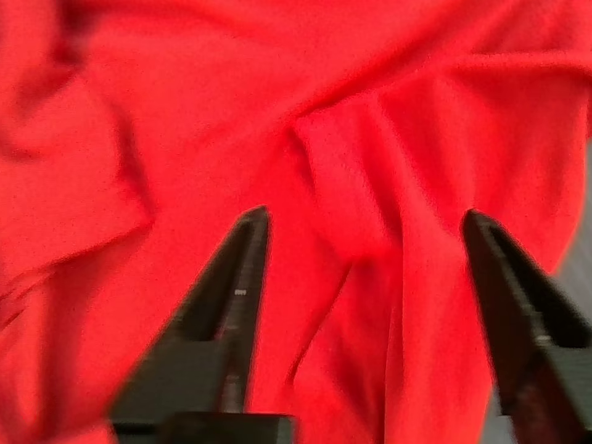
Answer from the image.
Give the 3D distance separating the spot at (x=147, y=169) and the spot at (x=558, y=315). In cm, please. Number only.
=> 17.0
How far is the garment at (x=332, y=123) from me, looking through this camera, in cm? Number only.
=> 17.3
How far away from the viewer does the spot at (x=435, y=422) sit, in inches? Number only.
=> 5.9
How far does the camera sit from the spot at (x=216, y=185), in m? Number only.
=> 0.183
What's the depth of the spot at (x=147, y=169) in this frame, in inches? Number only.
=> 7.4
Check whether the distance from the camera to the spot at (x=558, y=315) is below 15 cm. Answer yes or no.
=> yes
